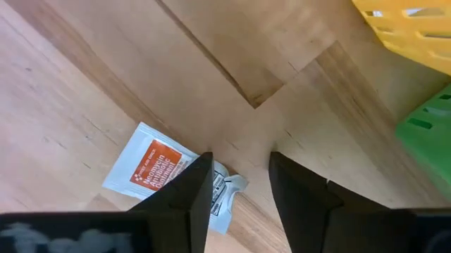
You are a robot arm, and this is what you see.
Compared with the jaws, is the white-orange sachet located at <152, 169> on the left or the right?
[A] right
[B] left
[B]
